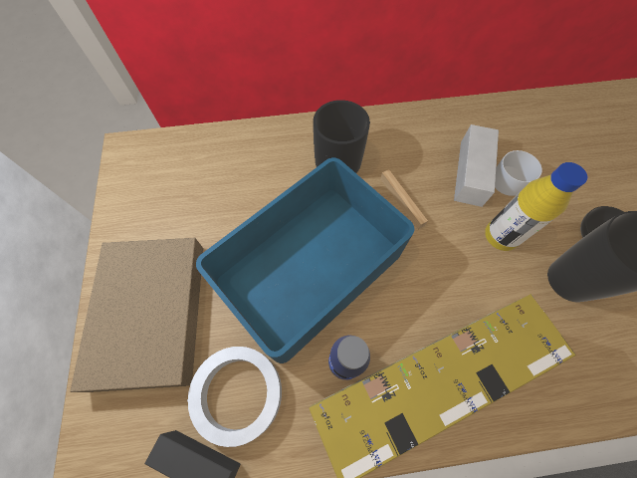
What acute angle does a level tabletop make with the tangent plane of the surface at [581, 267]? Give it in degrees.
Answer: 86
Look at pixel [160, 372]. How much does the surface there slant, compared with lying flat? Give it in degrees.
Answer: 0
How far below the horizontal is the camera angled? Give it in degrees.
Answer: 66
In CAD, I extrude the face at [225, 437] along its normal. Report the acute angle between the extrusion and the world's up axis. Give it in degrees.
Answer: 0
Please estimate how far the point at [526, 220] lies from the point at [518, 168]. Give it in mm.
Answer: 167
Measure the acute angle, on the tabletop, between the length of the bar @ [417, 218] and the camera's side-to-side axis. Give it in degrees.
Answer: 62
